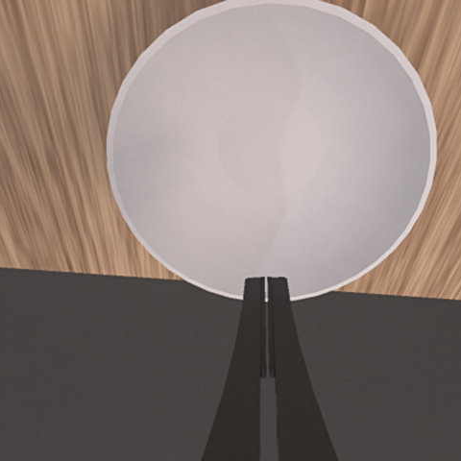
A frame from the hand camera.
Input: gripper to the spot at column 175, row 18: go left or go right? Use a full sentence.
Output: The spot at column 175, row 18 is positioned to the gripper's left.
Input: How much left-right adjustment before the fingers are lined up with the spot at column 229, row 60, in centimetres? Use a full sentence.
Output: The left/right displacement of the spot at column 229, row 60 relative to the tool tip is 1.8 centimetres to the left.
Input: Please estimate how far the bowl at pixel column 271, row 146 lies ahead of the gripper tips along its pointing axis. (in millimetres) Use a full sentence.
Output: Moving straight along its axis, the tool tip reaches the level of the bowl at pixel column 271, row 146 after 114 millimetres.
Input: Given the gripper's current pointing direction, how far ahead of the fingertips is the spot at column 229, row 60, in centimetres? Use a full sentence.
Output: Ignoring sideways offset, the spot at column 229, row 60 is ahead of the fingertips along the approach axis by 10.1 centimetres.
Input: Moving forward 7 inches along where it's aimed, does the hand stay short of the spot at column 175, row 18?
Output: No
